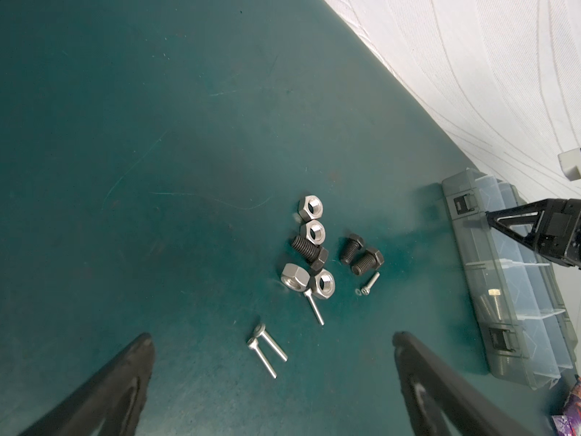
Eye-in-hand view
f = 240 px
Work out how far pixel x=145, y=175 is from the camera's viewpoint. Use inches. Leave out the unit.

7

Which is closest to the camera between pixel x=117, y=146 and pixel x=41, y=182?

pixel x=41, y=182

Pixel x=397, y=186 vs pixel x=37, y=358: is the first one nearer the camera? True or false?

false

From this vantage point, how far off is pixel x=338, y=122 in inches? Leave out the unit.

13

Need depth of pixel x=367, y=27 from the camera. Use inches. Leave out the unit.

17

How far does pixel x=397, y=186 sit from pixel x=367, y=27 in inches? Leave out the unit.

11

